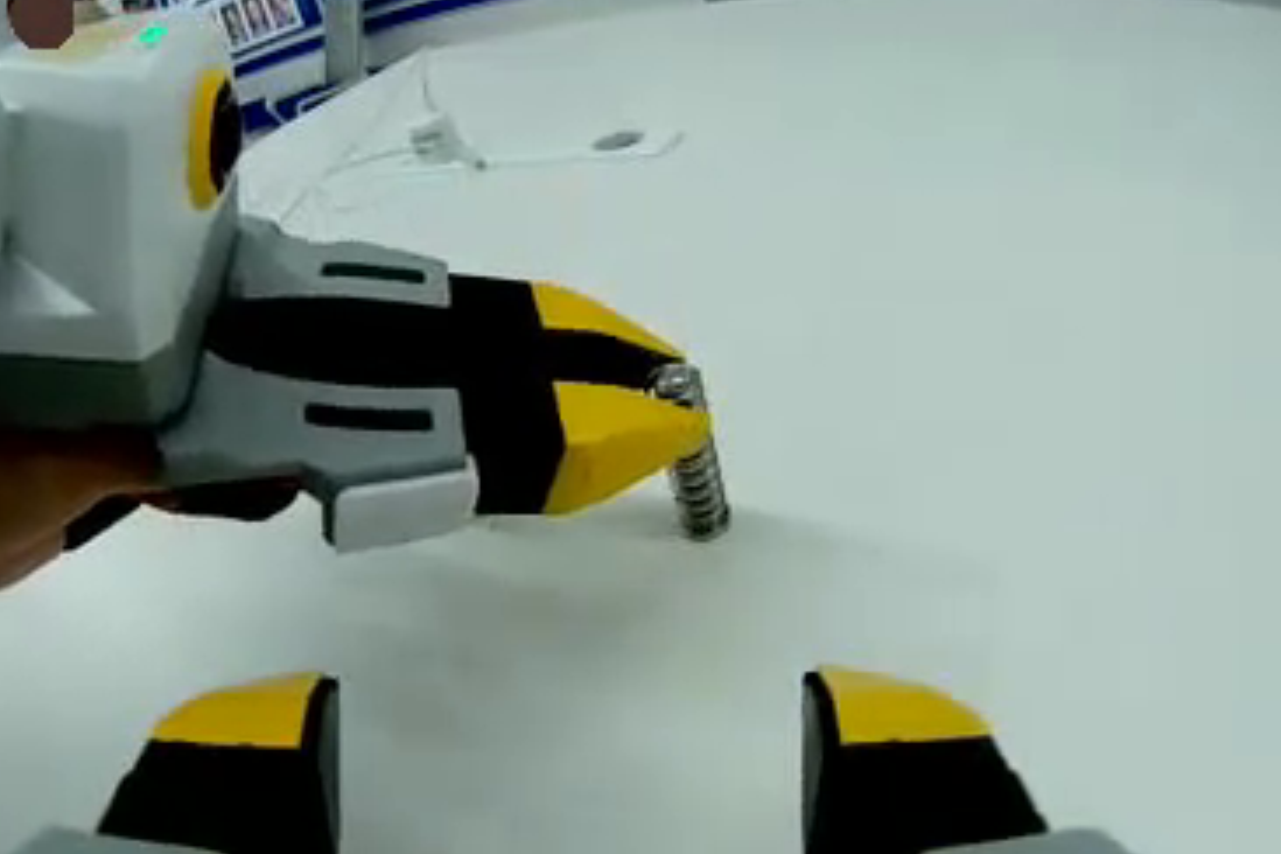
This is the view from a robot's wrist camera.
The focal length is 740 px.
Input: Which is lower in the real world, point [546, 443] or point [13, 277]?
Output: point [546, 443]
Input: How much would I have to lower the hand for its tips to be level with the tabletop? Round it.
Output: roughly 6 centimeters
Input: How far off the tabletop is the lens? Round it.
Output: roughly 17 centimeters
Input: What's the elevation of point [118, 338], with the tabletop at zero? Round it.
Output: roughly 14 centimeters
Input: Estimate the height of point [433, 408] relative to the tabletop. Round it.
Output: roughly 9 centimeters
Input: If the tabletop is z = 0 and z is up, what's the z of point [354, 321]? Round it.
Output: roughly 10 centimeters
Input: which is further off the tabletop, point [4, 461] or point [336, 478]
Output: point [4, 461]
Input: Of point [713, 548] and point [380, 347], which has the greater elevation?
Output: point [380, 347]
